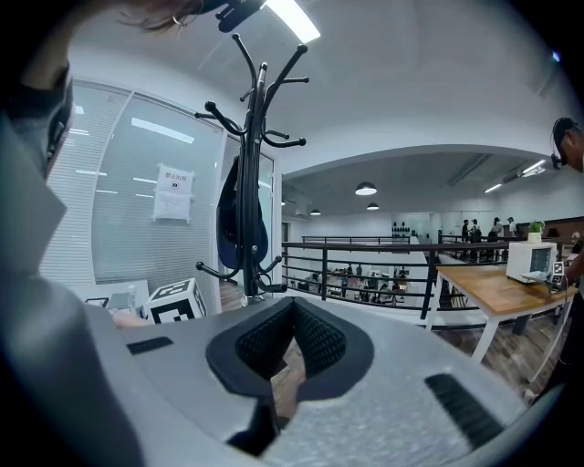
The whole coat rack located at (255, 137): less than 0.13 m from camera? Yes or no?
No
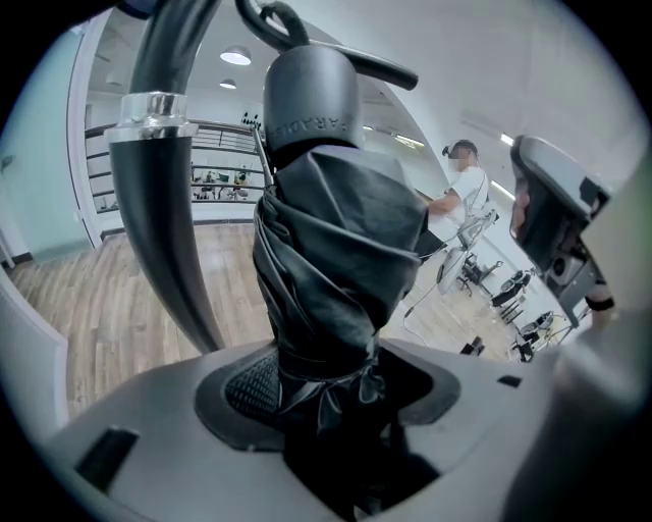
The surface at (406, 322): less than 0.9 m from camera? Yes or no?
No
